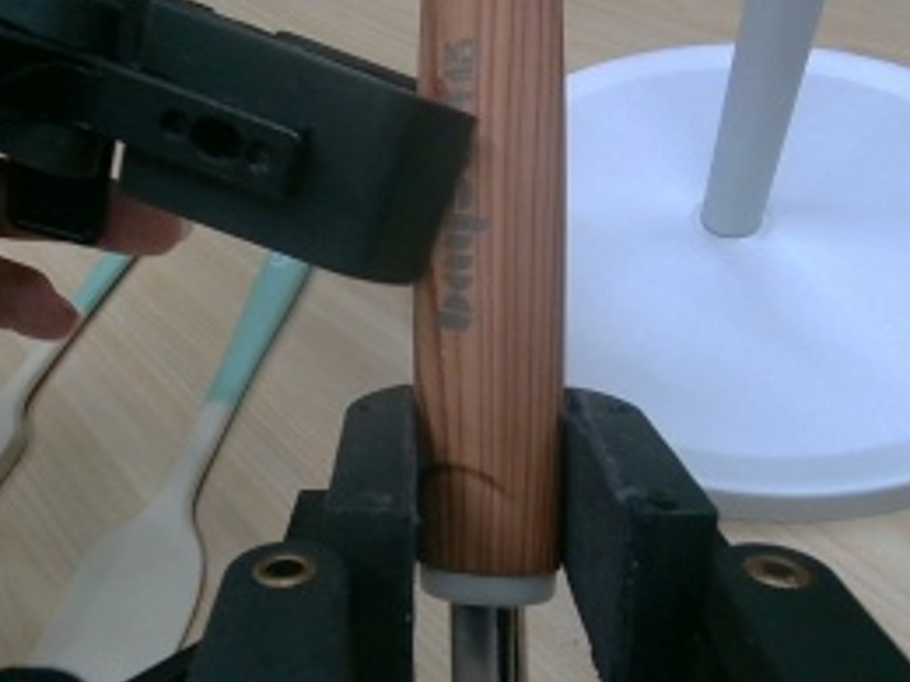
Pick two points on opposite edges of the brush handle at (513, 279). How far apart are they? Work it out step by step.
True size ≈ 1.6 cm
Edge pixels: (428, 279), (561, 279)
Size in pixels = 561 − 428 = 133 px
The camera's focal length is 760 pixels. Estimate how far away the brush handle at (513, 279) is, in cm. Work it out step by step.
Depth = focal length × true size ÷ size in pixels = 760 × 1.6 ÷ 133 = 9.1 cm
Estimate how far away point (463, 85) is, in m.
0.09
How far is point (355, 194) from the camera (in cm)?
8.4
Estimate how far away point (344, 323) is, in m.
0.26
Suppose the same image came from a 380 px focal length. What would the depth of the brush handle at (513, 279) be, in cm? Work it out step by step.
Depth = focal length × true size ÷ size in pixels = 380 × 1.6 ÷ 133 = 4.6 cm
